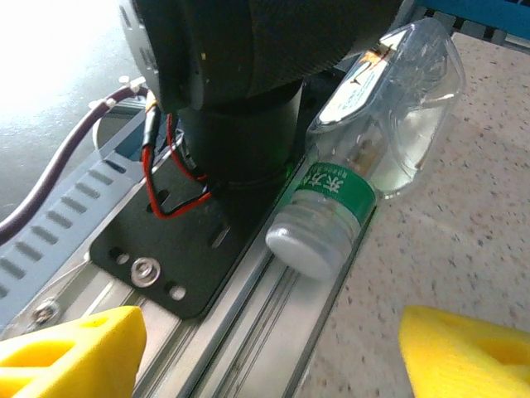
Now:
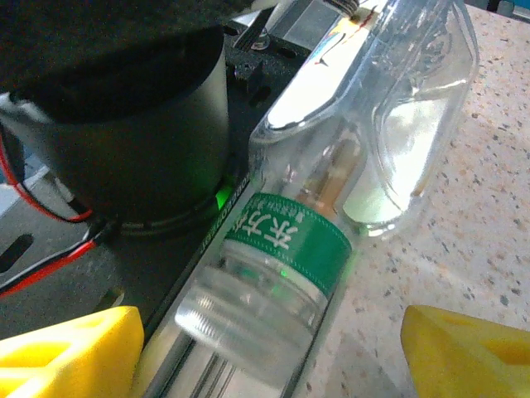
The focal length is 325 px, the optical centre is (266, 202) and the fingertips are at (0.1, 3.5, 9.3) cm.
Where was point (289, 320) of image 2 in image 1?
[339, 232]
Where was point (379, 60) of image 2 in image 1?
[395, 79]
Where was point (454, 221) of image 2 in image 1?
[447, 191]
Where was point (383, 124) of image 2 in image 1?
[397, 123]
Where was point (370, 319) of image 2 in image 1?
[387, 250]
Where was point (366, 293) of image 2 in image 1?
[384, 235]
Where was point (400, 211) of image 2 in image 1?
[410, 179]
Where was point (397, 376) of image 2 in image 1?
[404, 284]
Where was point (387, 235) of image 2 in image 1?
[399, 199]
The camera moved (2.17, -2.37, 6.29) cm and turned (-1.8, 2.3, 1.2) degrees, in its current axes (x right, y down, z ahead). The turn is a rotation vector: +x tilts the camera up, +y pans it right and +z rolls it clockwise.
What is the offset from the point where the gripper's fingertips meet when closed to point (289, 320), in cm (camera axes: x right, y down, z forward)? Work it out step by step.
In image 1: (339, 232)
Lens distortion: small
Corrected for the turn = (339, 232) rotated by (1.8, -2.3, -1.2) degrees = (326, 220)
Shift in y = 220 − 320 = -100 px
Pixels from centre = 220 − 202 = 18 px
Depth = (focal length × move down − pixels from centre × move ahead) / shift = (325 × (-2.37) − 18 × 6.29) / (-100) = (-770.25 − 113.22) / (-100) = -883.47 / (-100) = 8.8 cm
Right of the camera = (x − centre x) × depth / focal length = (289 − 266) × 8.8 / 325 = 0.6 cm
Down from the camera = (y − centre y) × depth / focal length = (320 − 202) × 8.8 / 325 = 3.2 cm
Offset = (right, down, depth) − fingertips = (0.6, 3.2, 8.8) − (0.1, 3.5, 9.3) = (0.5, -0.3, -0.5) cm
Would the fingertips close on that exact spot? yes
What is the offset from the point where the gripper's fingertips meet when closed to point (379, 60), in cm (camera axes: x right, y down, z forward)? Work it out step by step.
In image 1: (395, 79)
Lens distortion: small
Corrected for the turn = (395, 79) rotated by (1.8, -2.3, -1.2) degrees = (379, 67)
Shift in y = 67 − 60 = 7 px, too small to triangulate
Depth ≈ 12.8 cm
Right of the camera = (x − centre x) × depth / focal length = (379 − 266) × 12.8 / 325 = 4.5 cm
Down from the camera = (y − centre y) × depth / focal length = (60 − 202) × 12.8 / 325 = -5.6 cm
Offset = (right, down, depth) − fingertips = (4.5, -5.6, 12.8) − (0.1, 3.5, 9.3) = (4.4, -9.1, 3.5) cm
Would the fingertips close on that exact spot? no
